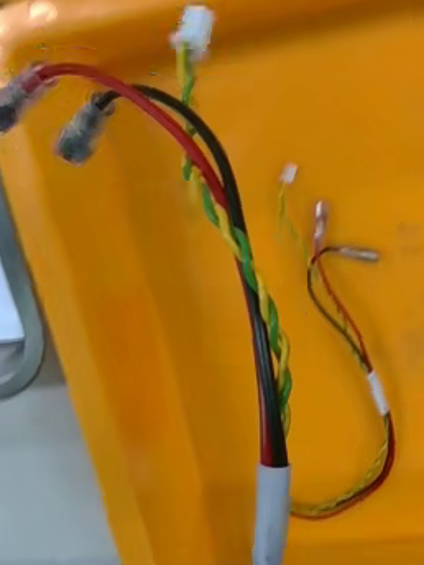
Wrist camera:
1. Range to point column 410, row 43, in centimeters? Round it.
About 26cm
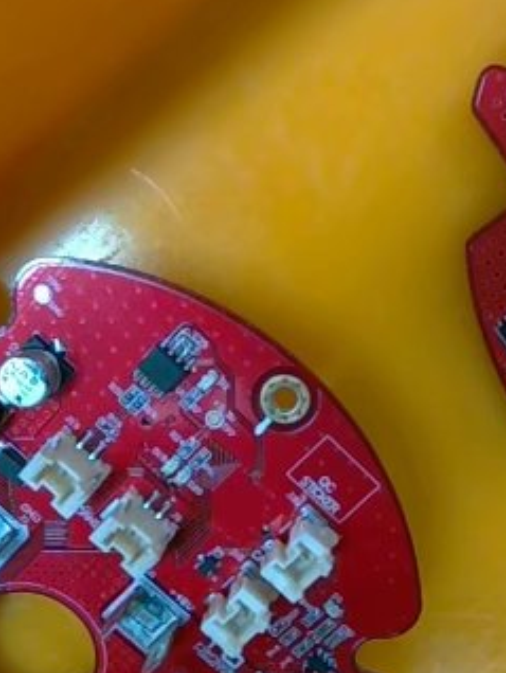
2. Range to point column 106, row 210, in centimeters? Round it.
About 11cm
